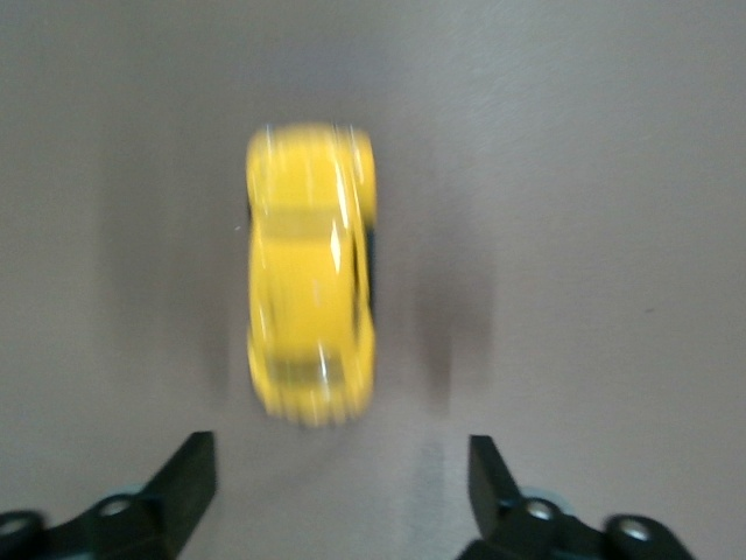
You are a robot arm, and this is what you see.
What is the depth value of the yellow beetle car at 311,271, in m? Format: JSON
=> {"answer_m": 0.133}
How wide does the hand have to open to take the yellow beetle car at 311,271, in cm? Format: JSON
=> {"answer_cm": 3.7}
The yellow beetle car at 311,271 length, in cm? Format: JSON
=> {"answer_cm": 11.9}
